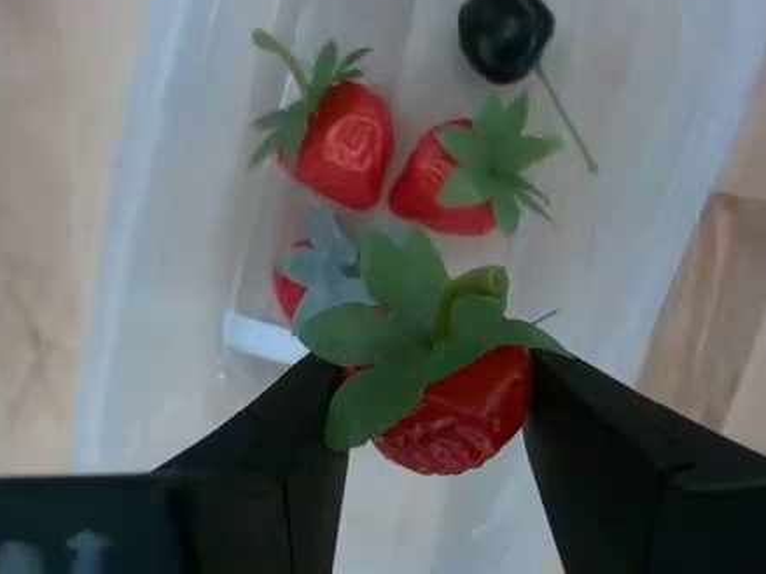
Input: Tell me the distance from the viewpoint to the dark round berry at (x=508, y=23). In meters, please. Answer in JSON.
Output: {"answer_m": 0.144}
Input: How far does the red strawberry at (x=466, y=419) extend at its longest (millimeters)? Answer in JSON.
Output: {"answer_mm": 26}
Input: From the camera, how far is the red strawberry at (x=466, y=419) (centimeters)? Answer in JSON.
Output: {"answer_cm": 8.6}
